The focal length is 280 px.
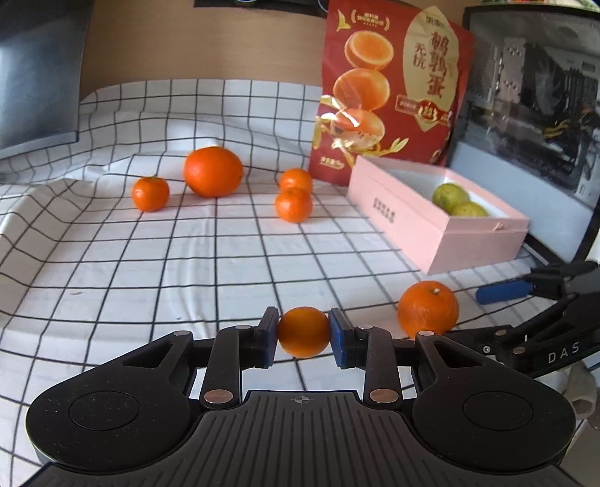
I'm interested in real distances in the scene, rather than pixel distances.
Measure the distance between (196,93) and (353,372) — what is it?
0.473 metres

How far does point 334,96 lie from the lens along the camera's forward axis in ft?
1.321

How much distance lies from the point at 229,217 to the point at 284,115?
0.252 metres

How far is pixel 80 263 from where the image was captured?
0.208 metres

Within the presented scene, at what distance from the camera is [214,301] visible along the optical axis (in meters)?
0.203

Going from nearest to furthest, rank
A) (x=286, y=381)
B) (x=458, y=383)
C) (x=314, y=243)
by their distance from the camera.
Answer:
1. (x=458, y=383)
2. (x=286, y=381)
3. (x=314, y=243)

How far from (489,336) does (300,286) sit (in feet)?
0.502

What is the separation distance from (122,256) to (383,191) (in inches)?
11.87

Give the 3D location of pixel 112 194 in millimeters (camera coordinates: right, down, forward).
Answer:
(-272, -75, 334)

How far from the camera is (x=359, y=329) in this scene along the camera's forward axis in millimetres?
103

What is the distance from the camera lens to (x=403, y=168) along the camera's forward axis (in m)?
0.419

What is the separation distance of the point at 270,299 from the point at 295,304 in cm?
2.0

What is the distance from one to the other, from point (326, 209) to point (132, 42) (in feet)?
1.470

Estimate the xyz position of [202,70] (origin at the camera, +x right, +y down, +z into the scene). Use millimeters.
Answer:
(-168, -301, 390)

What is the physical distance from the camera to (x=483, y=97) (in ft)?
1.355

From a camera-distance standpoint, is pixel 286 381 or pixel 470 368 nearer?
pixel 470 368

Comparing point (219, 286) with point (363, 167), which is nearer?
point (219, 286)

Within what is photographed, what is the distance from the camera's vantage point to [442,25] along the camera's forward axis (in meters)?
0.326

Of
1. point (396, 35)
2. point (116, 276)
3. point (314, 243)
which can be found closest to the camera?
point (116, 276)

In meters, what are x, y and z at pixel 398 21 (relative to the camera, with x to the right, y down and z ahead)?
(0.161, -0.370, 0.327)

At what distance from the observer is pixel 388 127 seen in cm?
40.3

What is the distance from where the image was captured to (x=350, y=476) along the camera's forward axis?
0.037 m

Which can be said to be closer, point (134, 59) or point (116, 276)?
point (116, 276)
